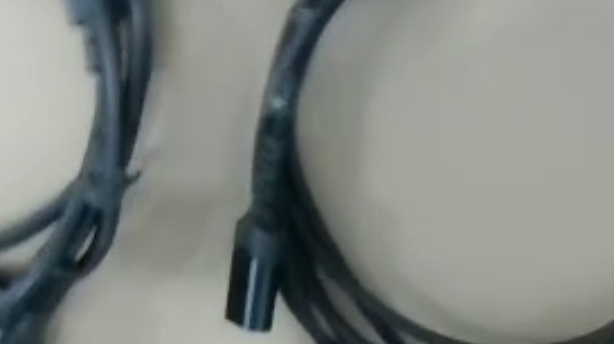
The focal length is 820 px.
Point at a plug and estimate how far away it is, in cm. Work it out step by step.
Pixel: (253, 293)
Endpoints: (249, 328), (262, 221)
Size in the image = sqrt((262 - 249)^2 + (328 - 221)^2) = 108 px
Actual size: about 3.1 cm
Depth = focal length * actual size / size in the image = 820 * 3.1 / 108 = 23.5 cm
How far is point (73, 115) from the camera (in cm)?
24.6
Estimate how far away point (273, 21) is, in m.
0.239
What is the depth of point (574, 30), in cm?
23.9
